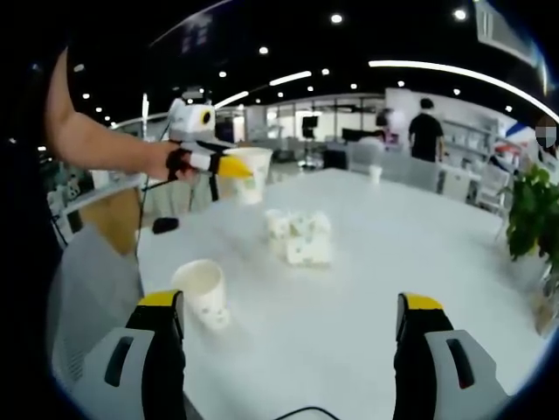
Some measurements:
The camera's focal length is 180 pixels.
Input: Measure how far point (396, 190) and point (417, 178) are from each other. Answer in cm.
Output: 23cm
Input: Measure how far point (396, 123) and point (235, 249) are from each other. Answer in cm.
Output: 326cm
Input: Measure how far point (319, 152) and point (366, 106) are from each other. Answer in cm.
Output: 215cm
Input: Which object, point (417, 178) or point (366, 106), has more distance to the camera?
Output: point (366, 106)
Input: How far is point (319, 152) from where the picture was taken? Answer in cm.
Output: 556cm
